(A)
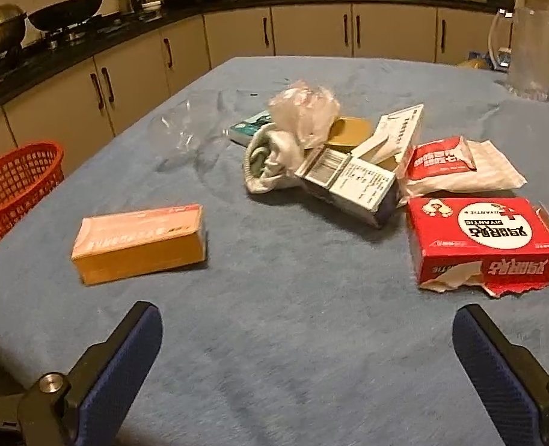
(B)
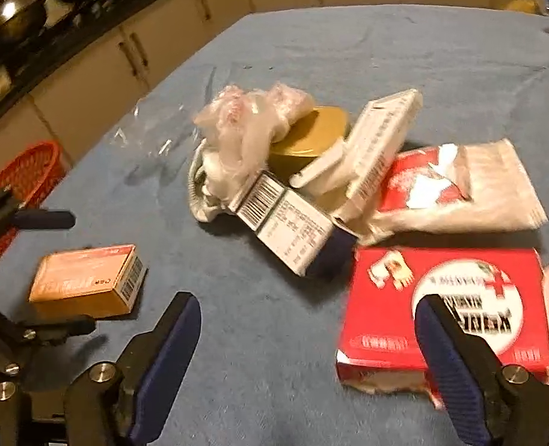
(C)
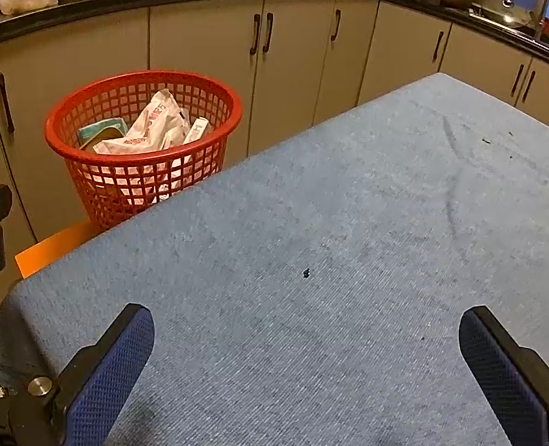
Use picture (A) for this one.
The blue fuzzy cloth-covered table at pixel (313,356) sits 20.2 cm from the camera.
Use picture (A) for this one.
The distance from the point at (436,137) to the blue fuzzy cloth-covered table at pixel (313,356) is 30.3 cm.
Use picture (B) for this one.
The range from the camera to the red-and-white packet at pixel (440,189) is 21.1 cm.
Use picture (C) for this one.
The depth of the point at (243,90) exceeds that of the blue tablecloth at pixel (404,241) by 87.2 cm.
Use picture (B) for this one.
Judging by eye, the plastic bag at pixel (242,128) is 23.1 cm from the camera.
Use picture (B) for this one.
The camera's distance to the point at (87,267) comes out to 26.2 cm.
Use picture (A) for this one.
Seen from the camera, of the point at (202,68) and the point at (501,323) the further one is the point at (202,68).
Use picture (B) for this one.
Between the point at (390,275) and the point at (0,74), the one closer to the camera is the point at (390,275).
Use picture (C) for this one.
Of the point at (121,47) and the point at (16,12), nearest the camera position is the point at (16,12).
